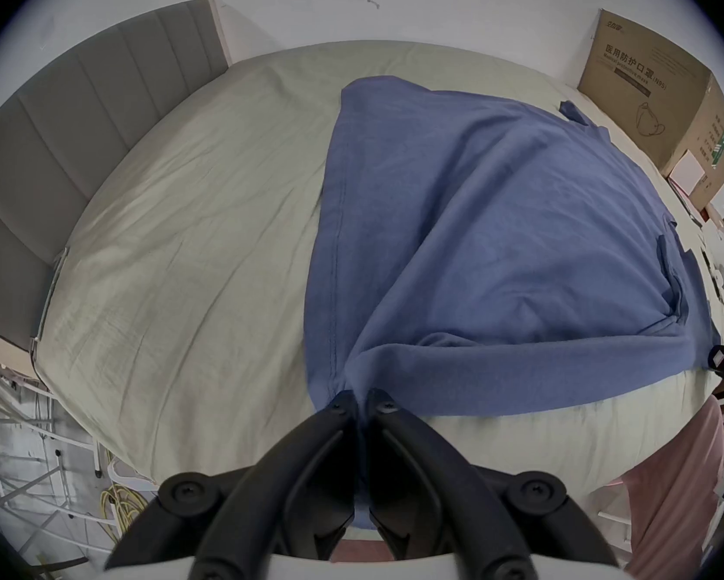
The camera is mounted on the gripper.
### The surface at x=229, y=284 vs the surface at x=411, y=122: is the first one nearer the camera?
yep

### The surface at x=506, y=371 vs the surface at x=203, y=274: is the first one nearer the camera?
yep

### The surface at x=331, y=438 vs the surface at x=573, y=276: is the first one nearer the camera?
yep

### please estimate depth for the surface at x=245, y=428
117 millimetres

